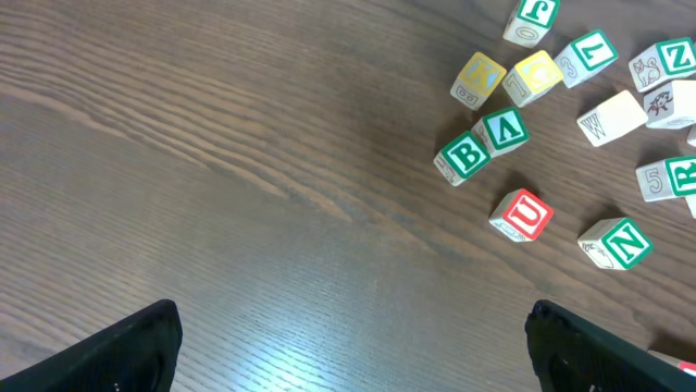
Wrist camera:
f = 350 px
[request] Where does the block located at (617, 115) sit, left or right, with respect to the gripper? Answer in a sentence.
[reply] The lateral correction needed for the block located at (617, 115) is to the right.
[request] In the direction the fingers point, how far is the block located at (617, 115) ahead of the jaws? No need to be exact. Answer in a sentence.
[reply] The remaining forward travel before the fingers are even with the block located at (617, 115) is 8 in.
